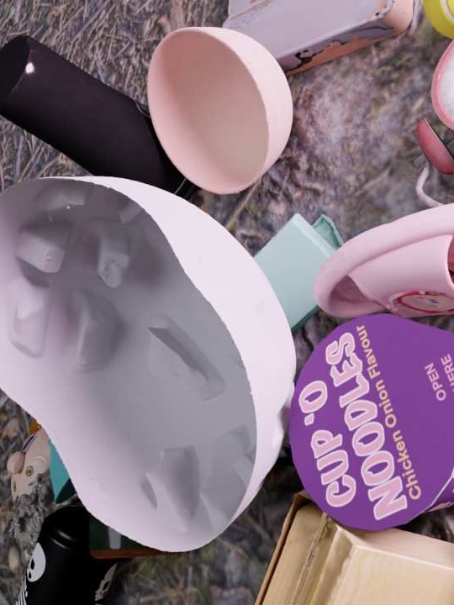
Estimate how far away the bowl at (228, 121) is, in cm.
70.4
